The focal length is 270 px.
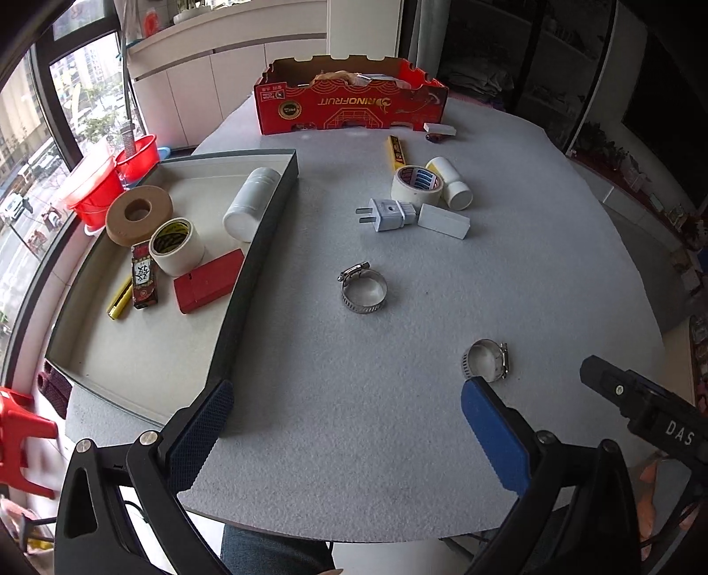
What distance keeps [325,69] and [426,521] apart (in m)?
0.713

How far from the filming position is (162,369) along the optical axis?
0.174 meters

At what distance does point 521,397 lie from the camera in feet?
0.577

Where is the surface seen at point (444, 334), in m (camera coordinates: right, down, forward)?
(0.076, 0.025, 0.202)

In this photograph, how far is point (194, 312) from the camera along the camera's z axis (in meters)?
0.199

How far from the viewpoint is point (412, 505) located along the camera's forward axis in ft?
0.456

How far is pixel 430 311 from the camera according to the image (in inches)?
8.35

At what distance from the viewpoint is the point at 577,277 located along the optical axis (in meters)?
0.240

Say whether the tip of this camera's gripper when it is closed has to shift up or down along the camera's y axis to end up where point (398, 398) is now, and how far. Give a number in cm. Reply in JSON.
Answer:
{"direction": "down", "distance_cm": 3.2}

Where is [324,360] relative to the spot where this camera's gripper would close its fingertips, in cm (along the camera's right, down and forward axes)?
(-1.7, 0.7, 6.0)

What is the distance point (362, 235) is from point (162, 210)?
218 mm

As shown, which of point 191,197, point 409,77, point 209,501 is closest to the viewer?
point 209,501

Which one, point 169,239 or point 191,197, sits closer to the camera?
point 169,239

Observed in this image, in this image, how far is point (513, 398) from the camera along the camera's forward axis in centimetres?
17.6

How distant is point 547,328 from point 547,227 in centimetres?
16.1

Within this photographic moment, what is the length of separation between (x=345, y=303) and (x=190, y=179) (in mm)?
278

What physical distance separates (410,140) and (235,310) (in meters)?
0.353

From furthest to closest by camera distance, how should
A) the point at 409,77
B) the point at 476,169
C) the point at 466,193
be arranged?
the point at 409,77
the point at 476,169
the point at 466,193

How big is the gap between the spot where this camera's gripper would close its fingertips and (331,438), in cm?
6.5

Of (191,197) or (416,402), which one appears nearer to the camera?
(416,402)

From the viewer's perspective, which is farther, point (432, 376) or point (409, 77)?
point (409, 77)

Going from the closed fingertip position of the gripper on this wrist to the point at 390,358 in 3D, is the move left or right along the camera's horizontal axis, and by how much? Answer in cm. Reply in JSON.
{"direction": "right", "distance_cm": 3.1}

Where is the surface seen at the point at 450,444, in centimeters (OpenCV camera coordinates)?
(7.2, 9.9, 16.1)

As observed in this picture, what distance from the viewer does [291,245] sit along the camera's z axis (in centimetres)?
24.0

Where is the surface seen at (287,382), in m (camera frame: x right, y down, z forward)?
(-0.042, 0.056, 0.181)

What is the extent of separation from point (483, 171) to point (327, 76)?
1.093 ft

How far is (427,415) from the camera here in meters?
0.172
